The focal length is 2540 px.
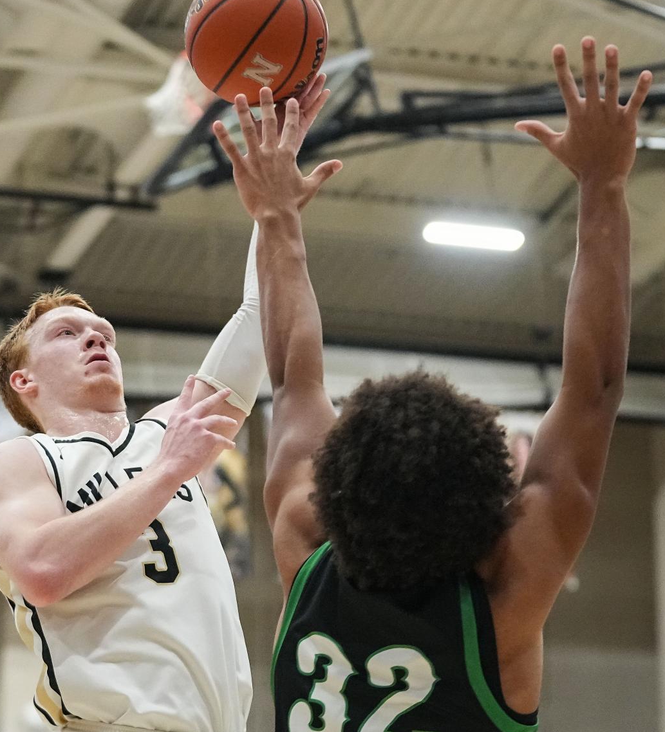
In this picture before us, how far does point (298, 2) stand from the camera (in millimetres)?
6432

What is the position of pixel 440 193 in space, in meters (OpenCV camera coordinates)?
(1.00, -1.60, 23.52)

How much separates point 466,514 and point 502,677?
243 mm

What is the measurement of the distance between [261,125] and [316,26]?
1.40 meters

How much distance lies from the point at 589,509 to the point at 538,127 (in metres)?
0.89

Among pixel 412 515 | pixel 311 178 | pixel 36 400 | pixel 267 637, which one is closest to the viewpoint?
pixel 412 515

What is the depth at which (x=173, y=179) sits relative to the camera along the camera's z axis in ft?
61.7

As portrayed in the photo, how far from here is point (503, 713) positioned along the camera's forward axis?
3702 millimetres

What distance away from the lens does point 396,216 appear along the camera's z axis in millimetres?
23779

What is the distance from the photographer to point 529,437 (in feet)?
71.6

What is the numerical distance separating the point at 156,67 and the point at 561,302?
7.12m

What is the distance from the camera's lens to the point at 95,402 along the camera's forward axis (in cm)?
594

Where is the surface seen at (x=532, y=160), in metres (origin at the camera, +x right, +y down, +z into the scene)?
(1.82, -1.88, 23.20)

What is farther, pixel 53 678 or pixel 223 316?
pixel 223 316

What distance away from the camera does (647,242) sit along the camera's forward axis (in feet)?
73.8

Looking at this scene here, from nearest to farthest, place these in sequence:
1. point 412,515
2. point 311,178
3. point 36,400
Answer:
point 412,515 → point 311,178 → point 36,400

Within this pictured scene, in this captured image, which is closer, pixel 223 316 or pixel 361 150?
pixel 361 150

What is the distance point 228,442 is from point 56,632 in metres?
0.53

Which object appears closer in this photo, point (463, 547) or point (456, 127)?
point (463, 547)

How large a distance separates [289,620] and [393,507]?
1.12 ft

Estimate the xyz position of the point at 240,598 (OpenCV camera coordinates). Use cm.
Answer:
(-77, 194, 2115)

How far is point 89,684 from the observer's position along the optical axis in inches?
200

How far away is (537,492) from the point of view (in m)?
3.83
